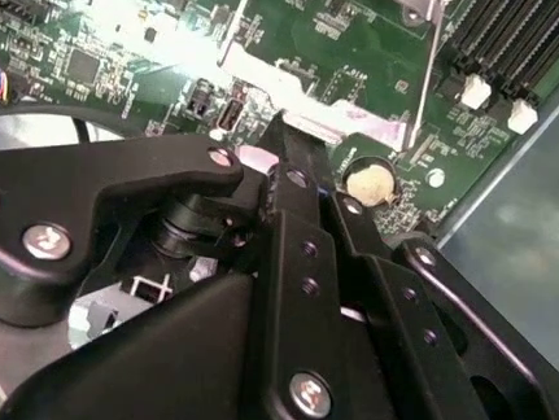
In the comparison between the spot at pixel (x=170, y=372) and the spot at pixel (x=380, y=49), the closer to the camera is the spot at pixel (x=170, y=372).
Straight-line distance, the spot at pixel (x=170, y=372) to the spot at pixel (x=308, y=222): 5.2 cm.
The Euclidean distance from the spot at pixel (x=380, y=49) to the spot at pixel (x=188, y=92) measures 7.5 cm.
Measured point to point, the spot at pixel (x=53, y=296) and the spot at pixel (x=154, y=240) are 4.3 cm apart.
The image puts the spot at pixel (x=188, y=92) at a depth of 19.7 cm.
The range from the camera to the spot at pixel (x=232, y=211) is 11.1 cm.
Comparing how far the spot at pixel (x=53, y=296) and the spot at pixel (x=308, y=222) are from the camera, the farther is the spot at pixel (x=308, y=222).
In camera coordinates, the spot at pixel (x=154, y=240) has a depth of 10.9 cm.
